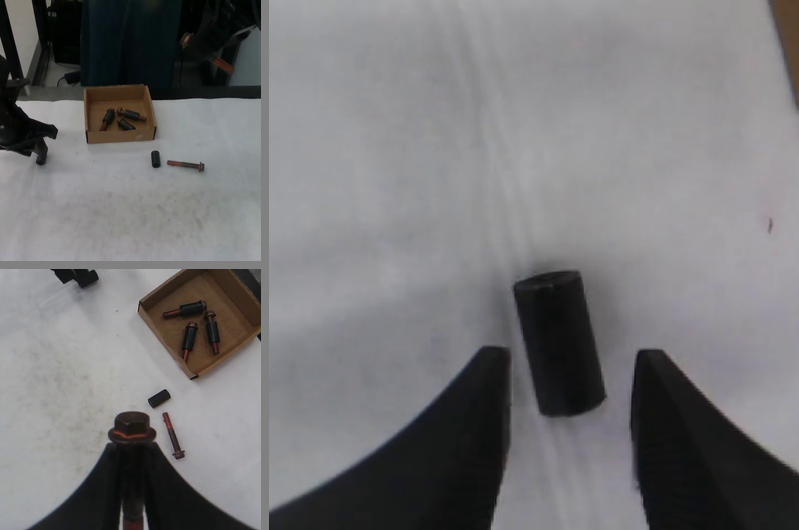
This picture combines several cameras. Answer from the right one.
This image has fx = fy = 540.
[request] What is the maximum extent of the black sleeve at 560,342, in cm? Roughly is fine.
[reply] roughly 3 cm
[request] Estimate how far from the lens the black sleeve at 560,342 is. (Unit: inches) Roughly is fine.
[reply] roughly 5 in
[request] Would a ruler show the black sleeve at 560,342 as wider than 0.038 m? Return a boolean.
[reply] false
